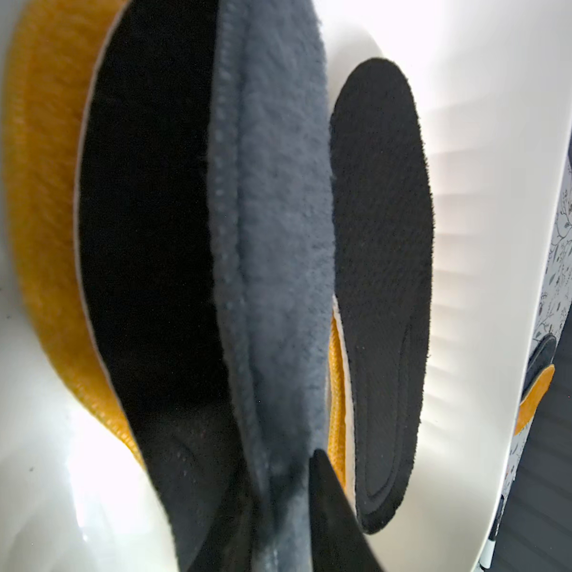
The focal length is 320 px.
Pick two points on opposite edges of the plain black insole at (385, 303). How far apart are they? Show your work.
Actual size ~ 23.4 cm
Edges: (377, 58), (393, 514)
Size in the image = sqrt((393 - 377)**2 + (514 - 58)**2) = 456 px
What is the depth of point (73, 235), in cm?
8.3
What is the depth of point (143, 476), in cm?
12.3
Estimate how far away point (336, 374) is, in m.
0.149
